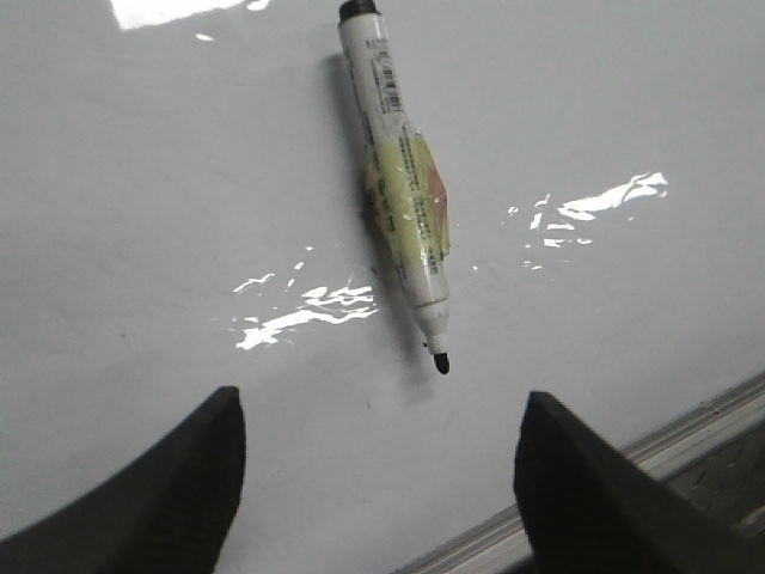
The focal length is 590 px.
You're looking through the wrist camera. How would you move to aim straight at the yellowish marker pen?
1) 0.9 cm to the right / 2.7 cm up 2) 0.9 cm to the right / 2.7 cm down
1
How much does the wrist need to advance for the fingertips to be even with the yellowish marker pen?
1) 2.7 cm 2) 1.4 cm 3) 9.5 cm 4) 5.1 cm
3
